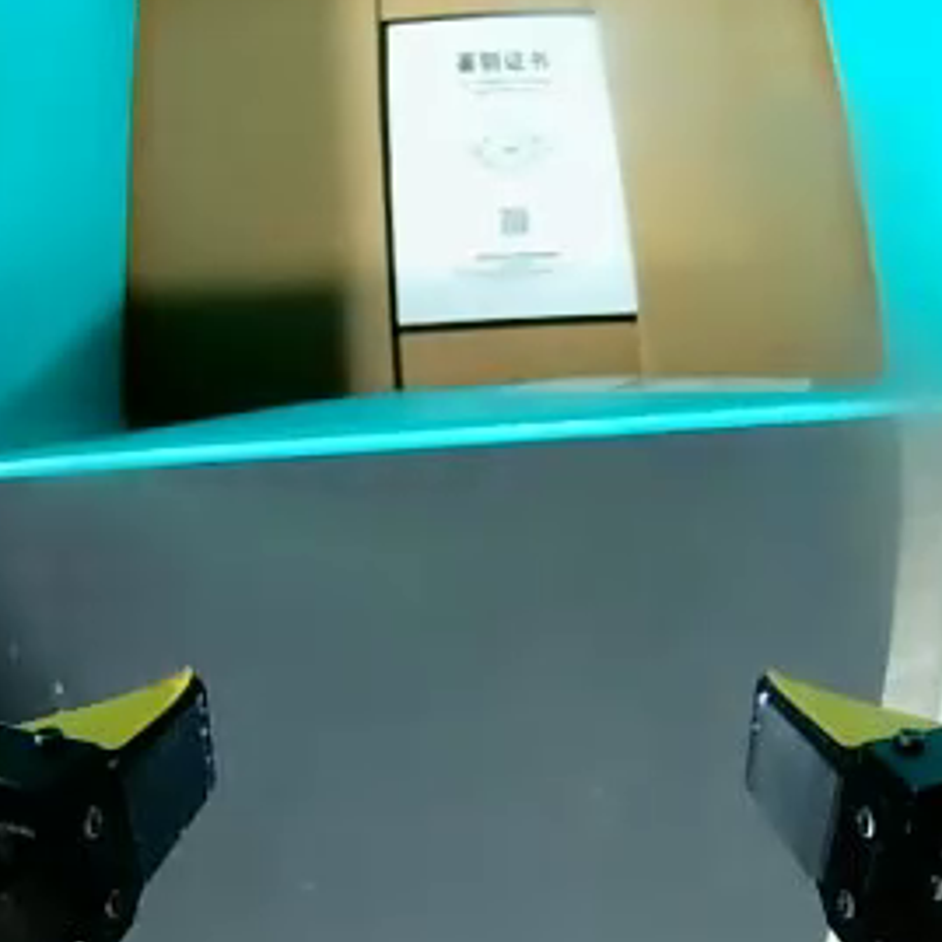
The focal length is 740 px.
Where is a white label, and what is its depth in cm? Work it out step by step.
Position in the image: (509, 229)
Edges: (389, 174), (616, 163)
Span in the image = sqrt((616 - 389)^2 + (174 - 163)^2) = 227 px
Real span: about 11.2 cm
Distance = focal length * real span / span in the image = 740 * 11.2 / 227 = 36.5 cm
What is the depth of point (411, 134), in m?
0.35
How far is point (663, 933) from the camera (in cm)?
35.7
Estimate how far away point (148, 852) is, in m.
0.08
